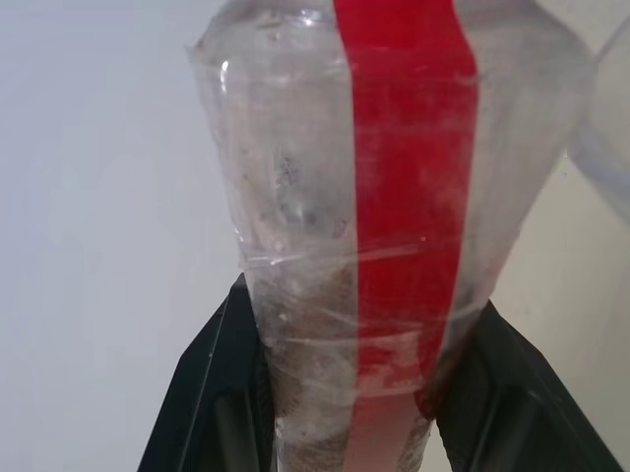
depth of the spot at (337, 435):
0.069 metres
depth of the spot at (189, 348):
0.065 metres
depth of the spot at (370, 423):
0.068 metres
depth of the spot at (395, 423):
0.069 metres
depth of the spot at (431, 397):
0.068 metres
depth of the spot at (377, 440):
0.070 metres
